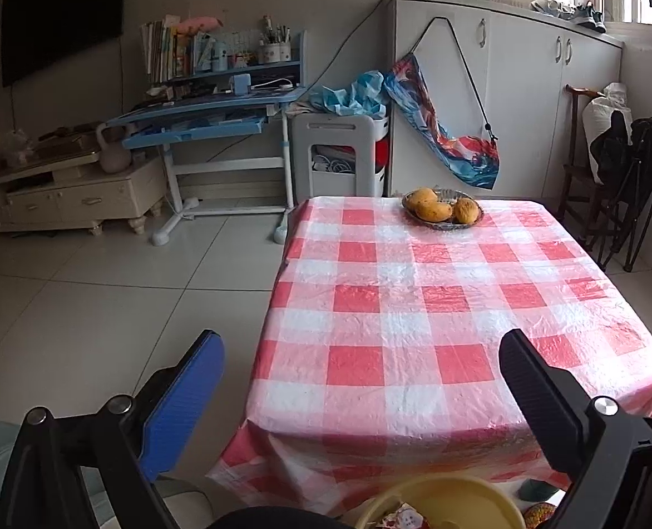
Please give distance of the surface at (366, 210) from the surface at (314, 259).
about 18.1 cm
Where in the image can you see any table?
(452, 299)
